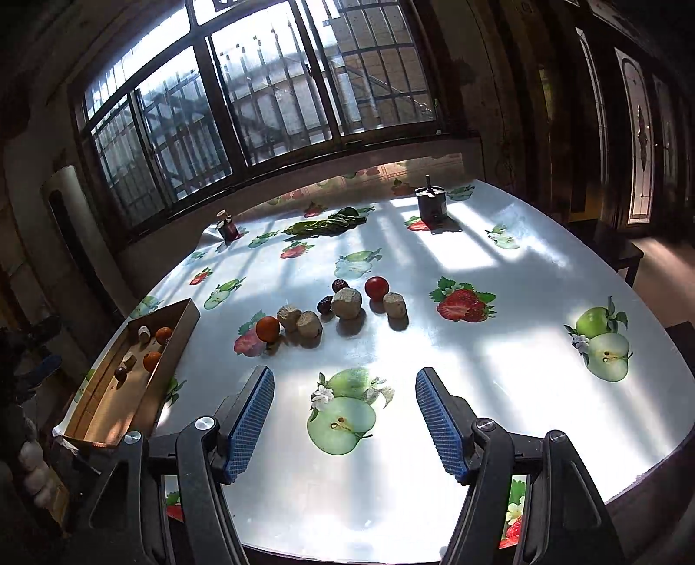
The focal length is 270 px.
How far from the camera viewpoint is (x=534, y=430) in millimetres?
149

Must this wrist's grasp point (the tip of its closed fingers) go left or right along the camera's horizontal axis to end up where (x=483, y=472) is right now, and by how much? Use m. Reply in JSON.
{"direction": "right", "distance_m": 0.036}

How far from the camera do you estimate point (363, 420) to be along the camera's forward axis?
0.209 meters

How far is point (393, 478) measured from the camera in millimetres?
161

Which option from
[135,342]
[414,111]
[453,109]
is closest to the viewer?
[135,342]

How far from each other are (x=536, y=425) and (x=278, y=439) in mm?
220

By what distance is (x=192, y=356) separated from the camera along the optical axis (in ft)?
1.132

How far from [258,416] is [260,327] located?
0.233 metres

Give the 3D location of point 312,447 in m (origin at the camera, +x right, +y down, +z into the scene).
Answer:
(-0.025, 0.123, 0.199)

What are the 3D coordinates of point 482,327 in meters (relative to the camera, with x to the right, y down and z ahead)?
(0.145, 0.028, 0.251)

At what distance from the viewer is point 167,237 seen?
1521 millimetres

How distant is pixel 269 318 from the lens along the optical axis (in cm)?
32.3

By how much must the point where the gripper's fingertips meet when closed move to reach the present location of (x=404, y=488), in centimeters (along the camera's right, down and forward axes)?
(4.2, 9.7, 2.2)

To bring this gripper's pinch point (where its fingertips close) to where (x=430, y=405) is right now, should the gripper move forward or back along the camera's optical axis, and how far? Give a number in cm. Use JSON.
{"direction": "back", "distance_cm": 3.1}

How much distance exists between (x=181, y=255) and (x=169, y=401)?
1.665 metres

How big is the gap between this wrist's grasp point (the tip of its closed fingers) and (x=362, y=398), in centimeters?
11.3

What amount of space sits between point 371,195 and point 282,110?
3.402 feet

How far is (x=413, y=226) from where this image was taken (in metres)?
0.498

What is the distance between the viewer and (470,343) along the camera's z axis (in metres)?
0.241

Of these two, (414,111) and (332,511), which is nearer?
(332,511)

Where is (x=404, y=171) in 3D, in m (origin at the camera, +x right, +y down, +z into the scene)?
(0.176, -0.373, 0.695)

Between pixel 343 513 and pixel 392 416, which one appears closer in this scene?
pixel 343 513

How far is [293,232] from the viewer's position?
24.27 inches

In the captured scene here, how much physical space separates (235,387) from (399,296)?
0.215 meters

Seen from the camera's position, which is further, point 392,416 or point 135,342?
point 135,342

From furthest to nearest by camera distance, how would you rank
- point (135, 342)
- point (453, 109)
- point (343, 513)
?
point (453, 109) → point (135, 342) → point (343, 513)
